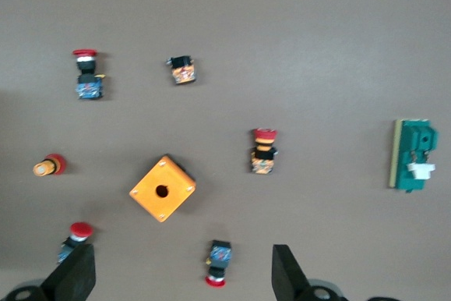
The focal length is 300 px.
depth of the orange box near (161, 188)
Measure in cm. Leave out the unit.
48.6
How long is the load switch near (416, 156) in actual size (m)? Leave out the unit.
0.125
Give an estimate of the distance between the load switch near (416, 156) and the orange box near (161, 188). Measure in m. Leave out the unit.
0.422
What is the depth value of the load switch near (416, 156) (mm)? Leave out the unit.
495
